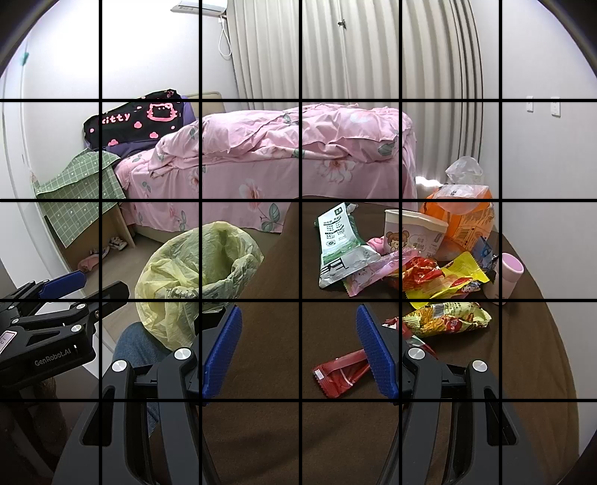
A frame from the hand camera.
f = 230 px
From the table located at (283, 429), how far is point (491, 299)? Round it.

13 inches

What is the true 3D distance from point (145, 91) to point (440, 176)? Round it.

118 inches

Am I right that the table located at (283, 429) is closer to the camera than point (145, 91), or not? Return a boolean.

True

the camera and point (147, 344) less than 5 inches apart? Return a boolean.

False

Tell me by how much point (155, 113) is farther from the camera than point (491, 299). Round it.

49 inches

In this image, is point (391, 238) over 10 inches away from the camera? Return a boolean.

True

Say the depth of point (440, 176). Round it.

76 inches

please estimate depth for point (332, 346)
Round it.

9 inches

